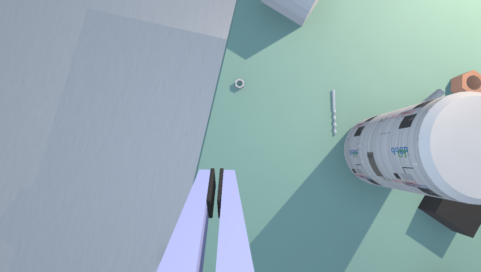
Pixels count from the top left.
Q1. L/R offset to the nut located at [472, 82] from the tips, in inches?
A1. 10.8 to the right

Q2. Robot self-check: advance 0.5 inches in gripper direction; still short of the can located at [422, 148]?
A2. yes

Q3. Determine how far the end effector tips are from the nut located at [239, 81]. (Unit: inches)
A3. 6.3

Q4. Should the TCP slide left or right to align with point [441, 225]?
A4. right

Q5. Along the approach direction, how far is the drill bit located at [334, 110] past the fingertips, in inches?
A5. 5.4

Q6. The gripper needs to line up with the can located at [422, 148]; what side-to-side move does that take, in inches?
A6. 5.1 to the right

